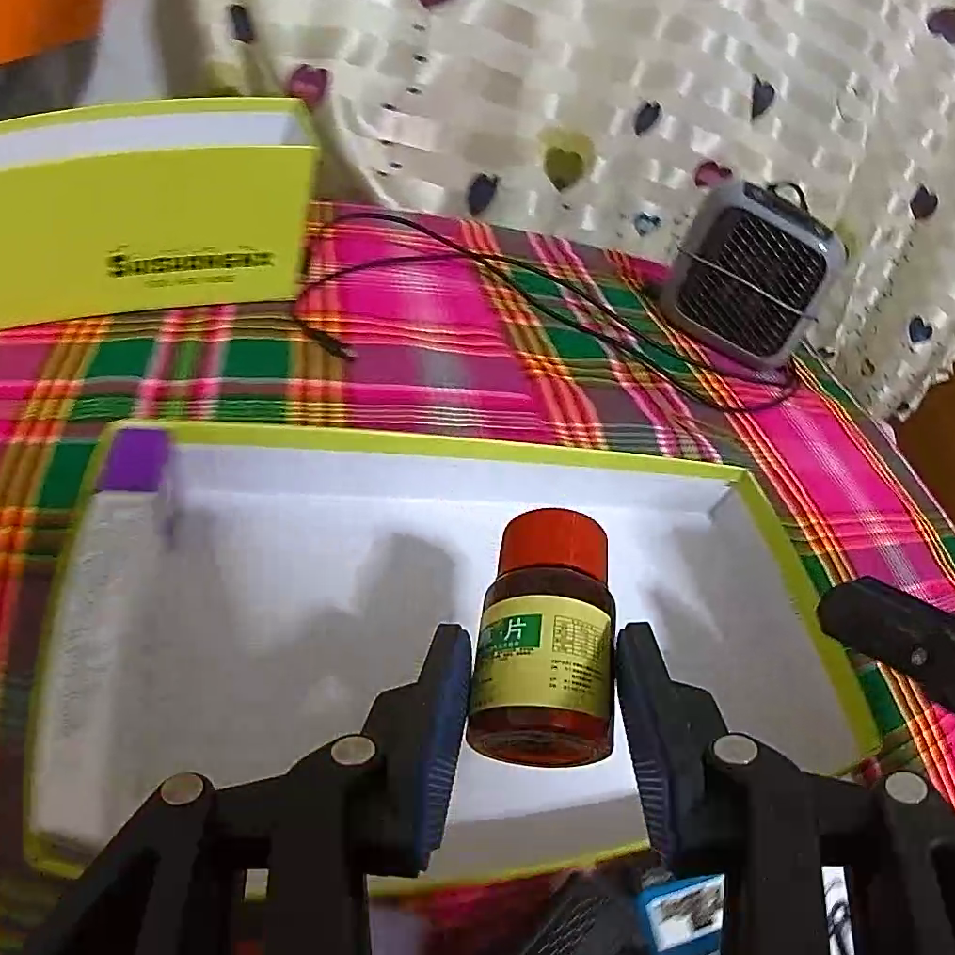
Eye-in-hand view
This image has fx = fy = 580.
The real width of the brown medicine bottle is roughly 1.1 inches.
